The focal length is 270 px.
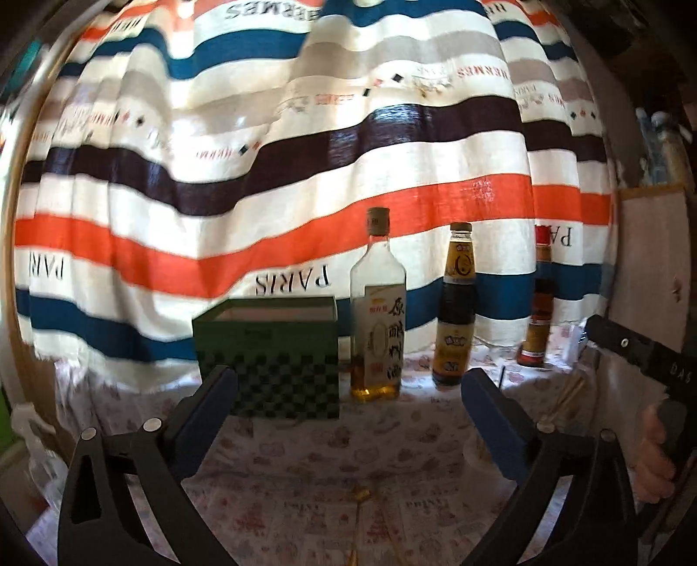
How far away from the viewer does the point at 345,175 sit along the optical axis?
0.362 metres

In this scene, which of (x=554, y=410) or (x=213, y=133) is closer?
(x=554, y=410)

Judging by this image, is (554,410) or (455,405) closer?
(554,410)

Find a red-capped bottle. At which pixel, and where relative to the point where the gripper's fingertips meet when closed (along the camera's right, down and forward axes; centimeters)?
(538, 305), offset (33.9, -0.9, 25.4)

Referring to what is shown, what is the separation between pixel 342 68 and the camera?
301 mm

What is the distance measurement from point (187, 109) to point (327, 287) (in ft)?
1.330

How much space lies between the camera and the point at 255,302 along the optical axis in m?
0.396

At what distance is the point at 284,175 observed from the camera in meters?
0.318

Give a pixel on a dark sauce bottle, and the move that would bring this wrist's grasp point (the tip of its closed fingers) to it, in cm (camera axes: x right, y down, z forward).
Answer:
[455, 314], offset (15.8, -0.1, 23.3)

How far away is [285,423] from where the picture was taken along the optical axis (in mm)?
320

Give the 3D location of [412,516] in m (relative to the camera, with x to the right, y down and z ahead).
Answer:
(0.091, 0.311, 0.263)

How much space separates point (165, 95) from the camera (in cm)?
29.6

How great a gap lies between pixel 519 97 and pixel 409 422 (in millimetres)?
610

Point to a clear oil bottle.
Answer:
(378,314)

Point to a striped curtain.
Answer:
(305, 153)

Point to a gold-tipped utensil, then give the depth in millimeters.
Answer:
(360, 498), 301 millimeters

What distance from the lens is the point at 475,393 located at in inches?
3.58

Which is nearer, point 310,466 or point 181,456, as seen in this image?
point 181,456

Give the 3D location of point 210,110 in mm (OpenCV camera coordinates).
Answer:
(-225, -297, 324)

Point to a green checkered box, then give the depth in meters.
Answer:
[270, 348], 0.285 meters

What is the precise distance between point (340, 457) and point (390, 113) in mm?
497

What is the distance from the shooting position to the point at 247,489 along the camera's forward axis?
0.306 m

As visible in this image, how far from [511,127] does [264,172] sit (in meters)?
0.352
